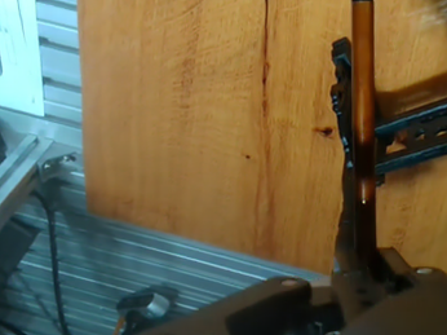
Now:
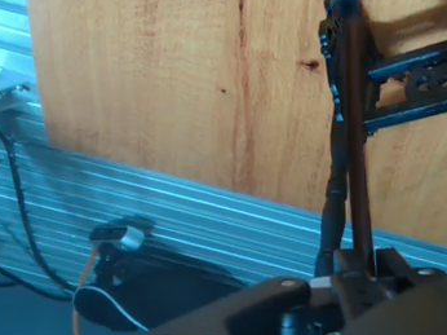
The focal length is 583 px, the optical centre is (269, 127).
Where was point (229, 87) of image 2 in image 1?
[253, 153]
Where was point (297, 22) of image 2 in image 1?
[313, 93]
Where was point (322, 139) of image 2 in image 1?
[336, 200]
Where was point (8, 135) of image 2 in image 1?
[50, 204]
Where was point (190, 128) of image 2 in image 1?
[217, 194]
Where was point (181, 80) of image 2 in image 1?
[210, 148]
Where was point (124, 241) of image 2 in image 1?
[150, 307]
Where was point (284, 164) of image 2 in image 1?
[303, 228]
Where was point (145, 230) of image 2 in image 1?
[170, 299]
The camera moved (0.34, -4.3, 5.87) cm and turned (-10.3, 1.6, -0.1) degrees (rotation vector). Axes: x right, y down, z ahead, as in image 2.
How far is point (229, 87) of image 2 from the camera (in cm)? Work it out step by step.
Same point in image 1: (253, 153)
Lens distortion: small
Corrected for the turn = (253, 153) rotated by (10.3, -1.6, 0.1) degrees = (236, 48)
Disparity in y = 48 - 87 = -39 px
Pixels from centre = 48 - 127 = -79 px
Depth = (focal length * move down - pixels from centre * move ahead) / disparity = (583 * (-4.3) - (-79) * 5.87) / (-39) = (-2506.9 - (-463.73)) / (-39) = -2043.17 / (-39) = 52.4 cm
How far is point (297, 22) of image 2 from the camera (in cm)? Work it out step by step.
Same point in image 1: (313, 93)
Lens distortion: small
Corrected for the turn = (313, 93) rotated by (10.3, -1.6, 0.1) degrees = (298, -14)
Disparity in y = -14 - 22 = -36 px
Pixels from centre = -14 - 127 = -141 px
Depth = (focal length * move down - pixels from centre * move ahead) / disparity = (583 * (-4.3) - (-141) * 5.87) / (-36) = (-2506.9 - (-827.67)) / (-36) = -1679.23 / (-36) = 46.6 cm
